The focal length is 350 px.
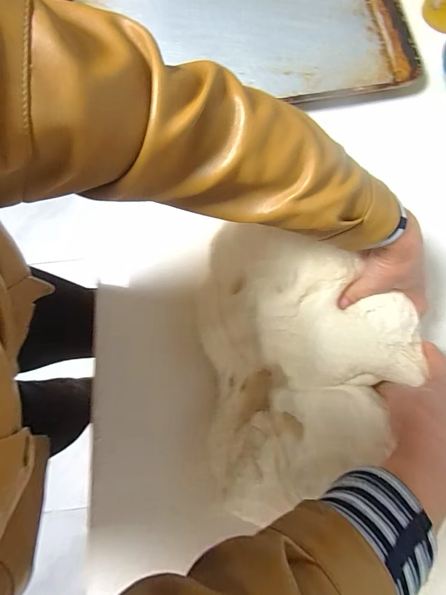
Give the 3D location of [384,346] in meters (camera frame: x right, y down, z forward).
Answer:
(0.172, 0.045, 0.384)

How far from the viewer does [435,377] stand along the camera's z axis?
1.251 feet

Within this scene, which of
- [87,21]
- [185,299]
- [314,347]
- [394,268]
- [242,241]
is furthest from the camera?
[185,299]

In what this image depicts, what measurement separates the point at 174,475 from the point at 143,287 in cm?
23.1

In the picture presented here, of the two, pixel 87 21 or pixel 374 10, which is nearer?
pixel 87 21

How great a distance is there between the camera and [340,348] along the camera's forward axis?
0.381 m

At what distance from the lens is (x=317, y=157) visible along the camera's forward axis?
0.749 ft

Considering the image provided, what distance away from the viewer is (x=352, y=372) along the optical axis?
380 millimetres

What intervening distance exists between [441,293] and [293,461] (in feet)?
0.986

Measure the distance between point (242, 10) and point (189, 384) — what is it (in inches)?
26.03

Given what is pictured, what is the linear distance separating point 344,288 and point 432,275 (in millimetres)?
180

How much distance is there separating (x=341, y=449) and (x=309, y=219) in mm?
249

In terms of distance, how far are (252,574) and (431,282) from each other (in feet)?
1.365

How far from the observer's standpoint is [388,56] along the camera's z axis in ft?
1.695

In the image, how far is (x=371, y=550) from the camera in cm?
24.6

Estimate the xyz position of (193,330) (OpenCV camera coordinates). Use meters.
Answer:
(-0.038, 0.036, 0.505)

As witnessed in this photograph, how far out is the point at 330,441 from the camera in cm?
39.0

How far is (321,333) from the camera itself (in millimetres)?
390

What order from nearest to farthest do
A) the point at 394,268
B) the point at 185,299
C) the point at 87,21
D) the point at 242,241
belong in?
the point at 87,21 → the point at 394,268 → the point at 242,241 → the point at 185,299

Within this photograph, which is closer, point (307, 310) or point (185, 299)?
point (307, 310)

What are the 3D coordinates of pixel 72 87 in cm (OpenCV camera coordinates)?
(-6.9, -9.6, 14.4)

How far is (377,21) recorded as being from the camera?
20.89 inches

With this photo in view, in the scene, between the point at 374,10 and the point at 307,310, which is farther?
the point at 374,10
